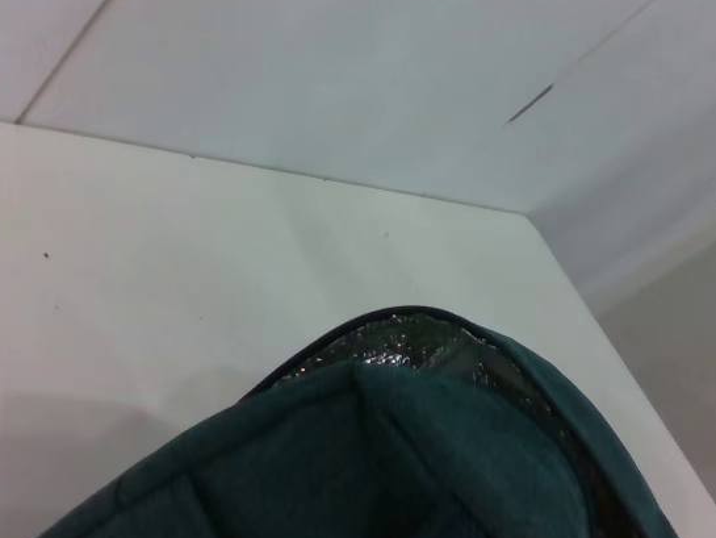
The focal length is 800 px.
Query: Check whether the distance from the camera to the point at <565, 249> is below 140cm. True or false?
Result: true
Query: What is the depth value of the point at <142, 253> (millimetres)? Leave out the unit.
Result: 417
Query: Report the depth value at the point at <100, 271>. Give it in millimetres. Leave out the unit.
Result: 389
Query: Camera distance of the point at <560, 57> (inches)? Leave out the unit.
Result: 23.5
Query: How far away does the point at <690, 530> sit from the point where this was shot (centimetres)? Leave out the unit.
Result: 70.8
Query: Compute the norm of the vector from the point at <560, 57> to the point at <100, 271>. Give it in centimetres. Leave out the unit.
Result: 37.9
